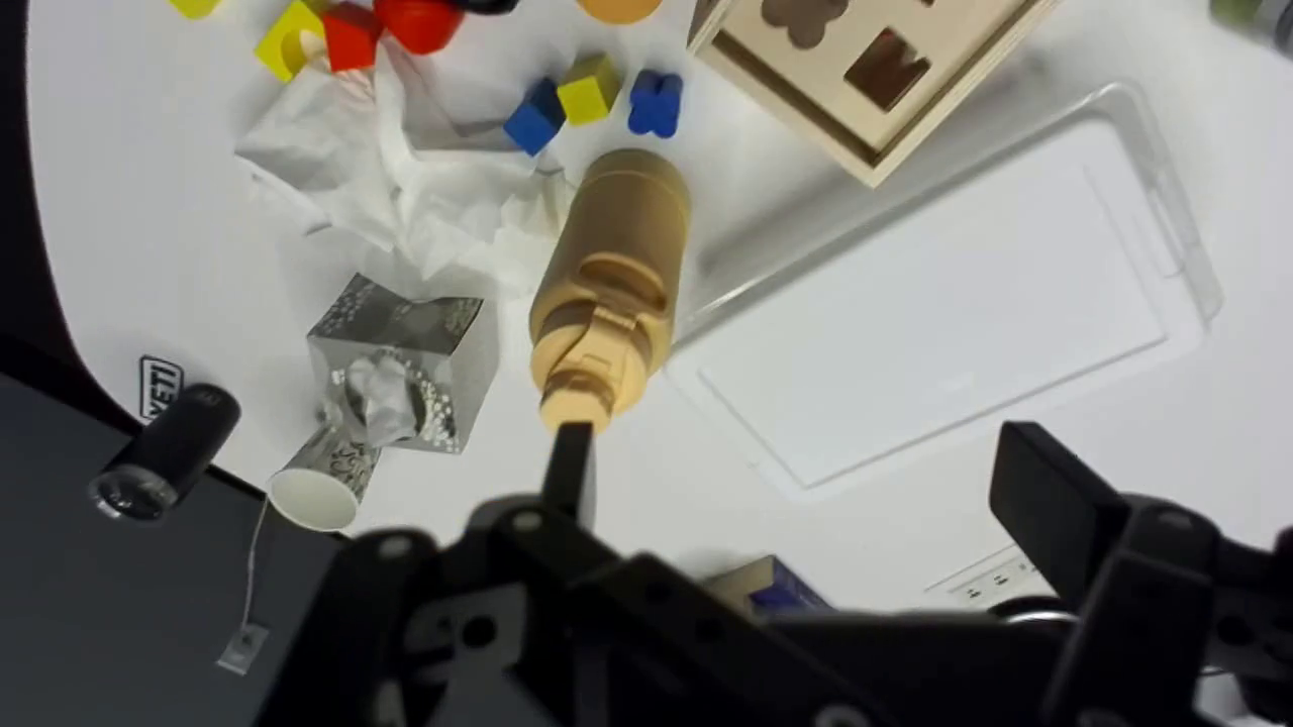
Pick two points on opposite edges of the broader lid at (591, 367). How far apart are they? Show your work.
Physical size ≈ 6.6 cm
Opposite edges: (533, 364), (647, 371)
Size in pixels = √((647 - 533)² + (371 - 364)²) = 114 px
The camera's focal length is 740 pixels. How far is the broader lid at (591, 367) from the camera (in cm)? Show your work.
Distance = focal length · physical size / size in pixels = 740 · 6.6 / 114 = 42.8 cm
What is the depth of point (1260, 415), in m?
0.68
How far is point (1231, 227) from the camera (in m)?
0.57
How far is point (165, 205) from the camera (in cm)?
64.5
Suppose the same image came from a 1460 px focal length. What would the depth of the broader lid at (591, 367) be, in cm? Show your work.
Distance = focal length · physical size / size in pixels = 1460 · 6.6 / 114 = 84.5 cm
